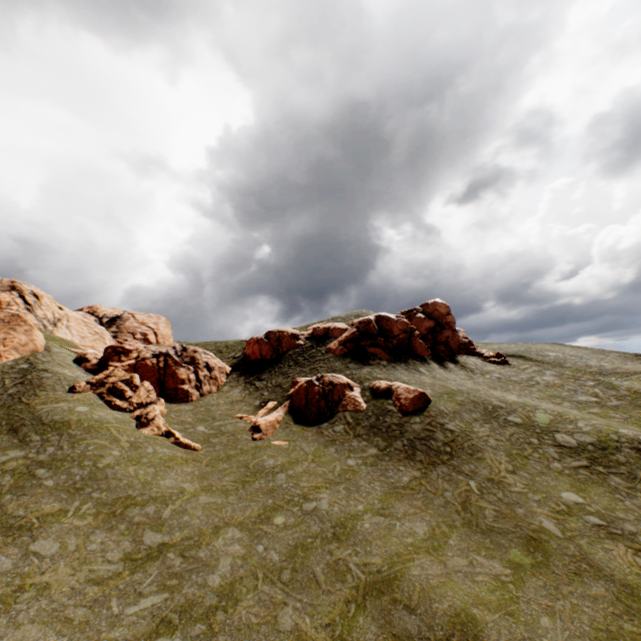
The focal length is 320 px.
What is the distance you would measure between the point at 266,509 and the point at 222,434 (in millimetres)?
9439

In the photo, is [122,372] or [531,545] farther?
[122,372]

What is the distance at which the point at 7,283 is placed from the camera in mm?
48344

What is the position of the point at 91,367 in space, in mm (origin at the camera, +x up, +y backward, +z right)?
(-4625, -31828, -22727)

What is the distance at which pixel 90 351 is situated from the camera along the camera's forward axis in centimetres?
3403

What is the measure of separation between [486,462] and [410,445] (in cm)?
473

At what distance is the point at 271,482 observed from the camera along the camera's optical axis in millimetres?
19453

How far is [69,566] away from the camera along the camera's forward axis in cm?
1259

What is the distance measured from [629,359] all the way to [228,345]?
250 feet

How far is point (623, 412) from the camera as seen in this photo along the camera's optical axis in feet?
95.2

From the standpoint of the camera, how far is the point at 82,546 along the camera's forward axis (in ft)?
44.2

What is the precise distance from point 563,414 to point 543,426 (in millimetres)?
3263

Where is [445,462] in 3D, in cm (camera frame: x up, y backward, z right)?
(-915, -2069, 805)

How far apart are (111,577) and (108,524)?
2723 mm

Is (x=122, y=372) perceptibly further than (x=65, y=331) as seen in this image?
No

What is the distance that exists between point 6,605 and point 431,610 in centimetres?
1474

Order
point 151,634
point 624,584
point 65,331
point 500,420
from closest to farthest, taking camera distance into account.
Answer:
point 151,634 < point 624,584 < point 500,420 < point 65,331

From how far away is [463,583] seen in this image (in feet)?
42.6

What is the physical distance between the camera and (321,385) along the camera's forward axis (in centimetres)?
2878

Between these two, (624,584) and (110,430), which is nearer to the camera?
(624,584)

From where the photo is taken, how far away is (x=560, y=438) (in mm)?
22891

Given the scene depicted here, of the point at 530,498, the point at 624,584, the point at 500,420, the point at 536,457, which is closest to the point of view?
the point at 624,584

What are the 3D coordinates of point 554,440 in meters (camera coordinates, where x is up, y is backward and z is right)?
(-8.50, -22.77, 16.61)
